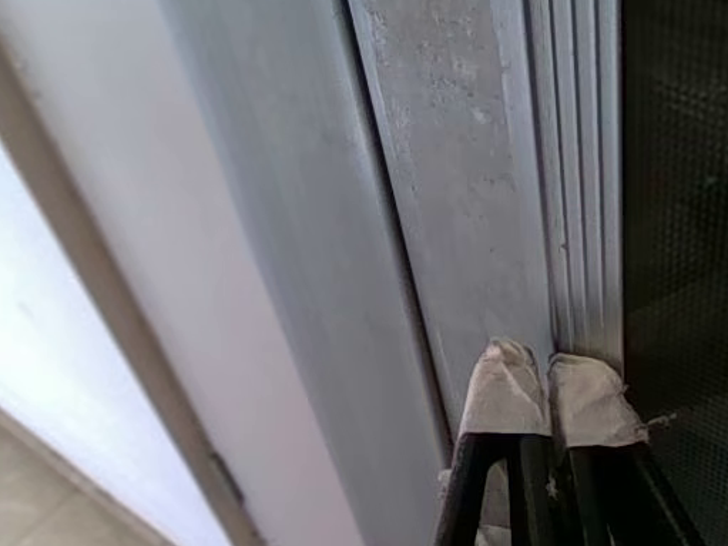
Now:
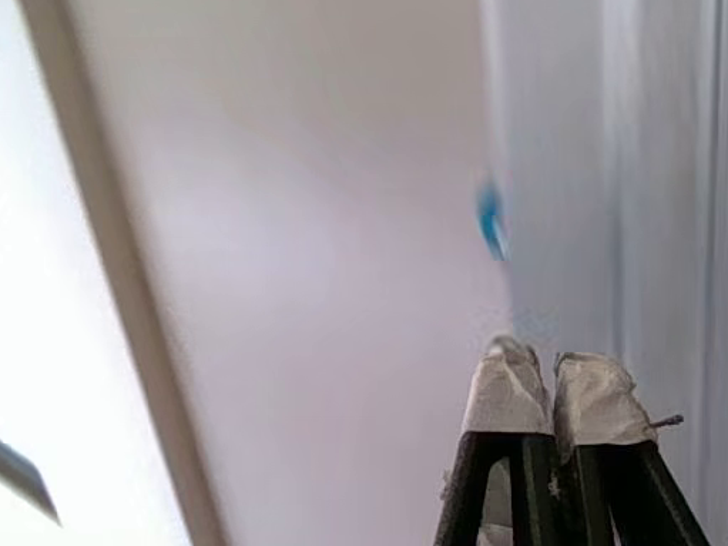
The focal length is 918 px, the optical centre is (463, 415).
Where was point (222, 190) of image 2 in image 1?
out of view
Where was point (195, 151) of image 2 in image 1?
out of view
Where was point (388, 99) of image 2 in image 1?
out of view
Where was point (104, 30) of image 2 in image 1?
out of view
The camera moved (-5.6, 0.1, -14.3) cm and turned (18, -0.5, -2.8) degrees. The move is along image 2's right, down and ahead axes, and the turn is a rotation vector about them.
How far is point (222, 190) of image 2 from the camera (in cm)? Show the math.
Same point in image 1: out of view, so can't triangulate
Estimated depth ~ 68.3 cm
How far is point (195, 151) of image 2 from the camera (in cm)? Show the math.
Same point in image 1: out of view, so can't triangulate
Estimated depth ~ 68.5 cm
